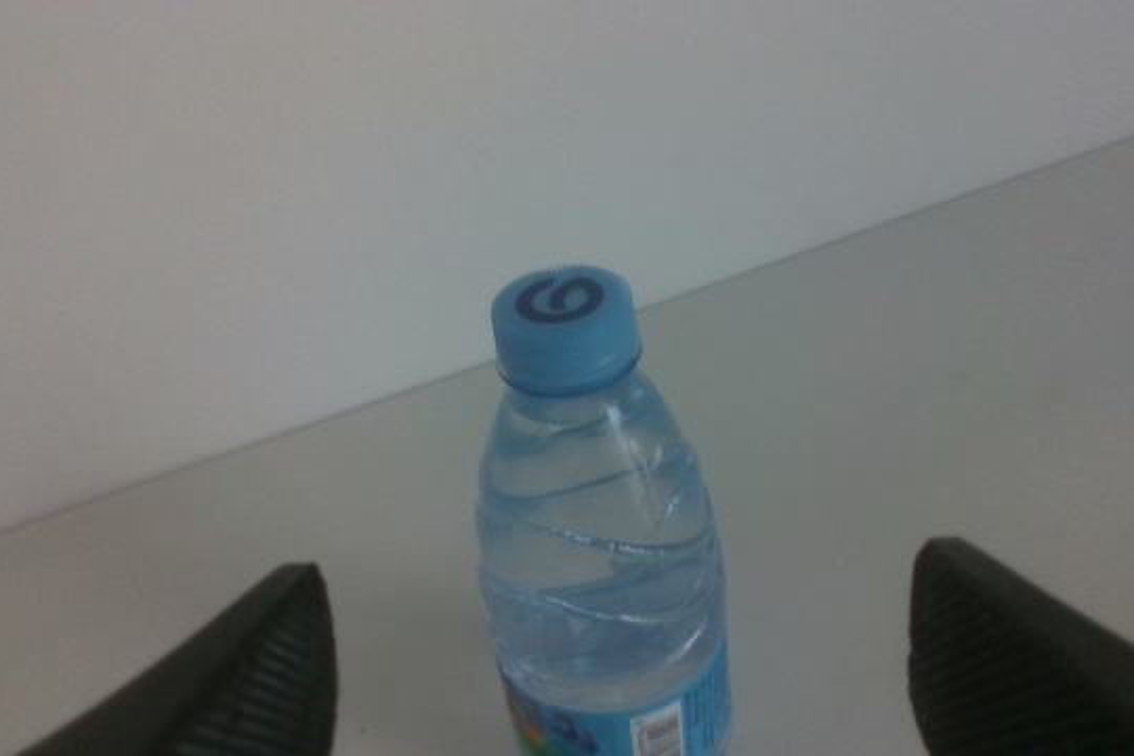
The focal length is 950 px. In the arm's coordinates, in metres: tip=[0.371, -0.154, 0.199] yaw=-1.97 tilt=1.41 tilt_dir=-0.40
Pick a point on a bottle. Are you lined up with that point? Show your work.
Bottle: pixel (601, 557)
Where the gripper would land if it went straight down: below the picture
Offset right in the picture ≈ -0.007 m
Offset up in the picture ≈ 0.084 m
Picture right, in the arm's axes = (cos(yaw), sin(yaw)) = (cos(-1.97), sin(-1.97)) = (-0.389, -0.921)
Picture up, in the arm's axes = (-sin(yaw), cos(yaw)) = (0.921, -0.389)
Move = offset right · picture right + offset up · picture up = -0.007 · (-0.389, -0.921) + 0.084 · (0.921, -0.389) = (0.080, -0.026) m
Target = tip + move = (0.371, -0.154) + (0.080, -0.026) = (0.451, -0.180) m
Length of the move = √(0.080² + (-0.026)²) = 0.084 m
Lined up (within 0.02 m)? 0.084 ≥ 0.02, so no
